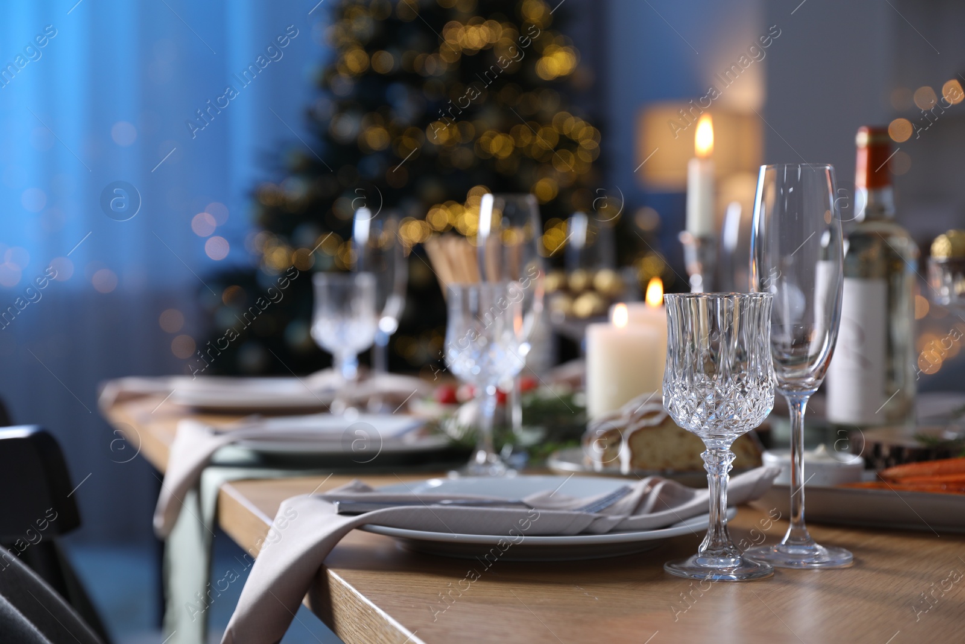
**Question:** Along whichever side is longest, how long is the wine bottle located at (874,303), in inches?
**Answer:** 10.2 in

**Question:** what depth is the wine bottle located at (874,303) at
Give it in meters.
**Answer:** 1.302 m

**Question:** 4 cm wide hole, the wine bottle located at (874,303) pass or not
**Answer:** no

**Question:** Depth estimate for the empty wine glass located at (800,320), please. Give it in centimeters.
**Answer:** 103.3 cm

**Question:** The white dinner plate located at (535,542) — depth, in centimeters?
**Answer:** 99.6 cm

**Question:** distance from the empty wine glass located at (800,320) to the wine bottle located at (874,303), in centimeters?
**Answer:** 29.5 cm

